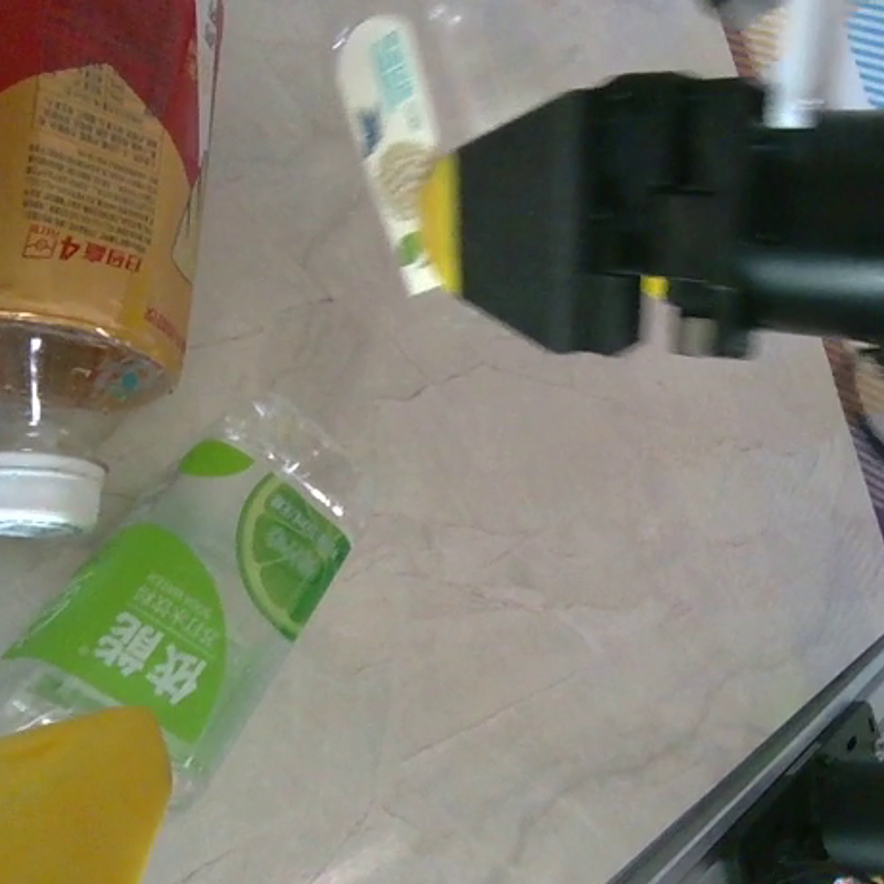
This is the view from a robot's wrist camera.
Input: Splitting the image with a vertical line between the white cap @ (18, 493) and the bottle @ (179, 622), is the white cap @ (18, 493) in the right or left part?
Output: Left.
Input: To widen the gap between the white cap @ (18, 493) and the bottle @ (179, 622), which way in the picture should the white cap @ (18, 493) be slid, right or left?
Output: Left.
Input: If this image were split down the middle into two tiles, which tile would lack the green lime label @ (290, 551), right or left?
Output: Right.
